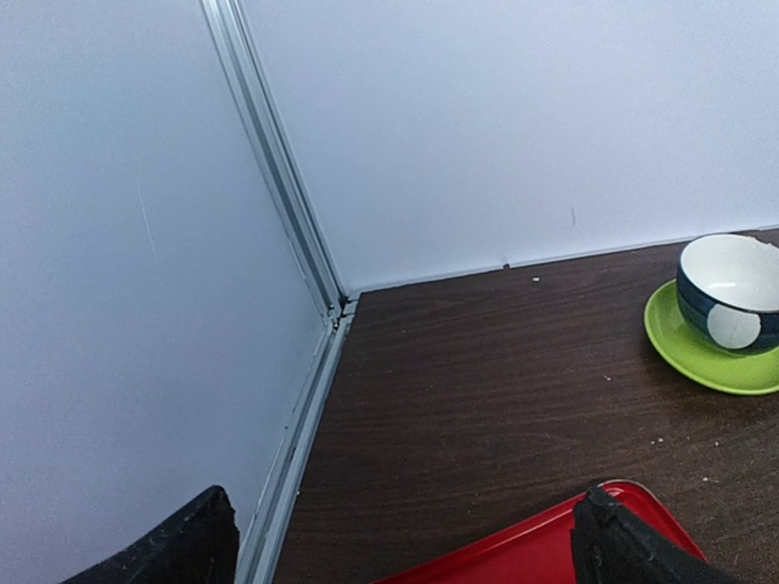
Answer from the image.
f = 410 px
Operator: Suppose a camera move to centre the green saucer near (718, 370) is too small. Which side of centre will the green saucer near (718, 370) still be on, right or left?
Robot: Right.
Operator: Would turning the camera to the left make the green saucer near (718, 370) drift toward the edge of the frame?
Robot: Yes.
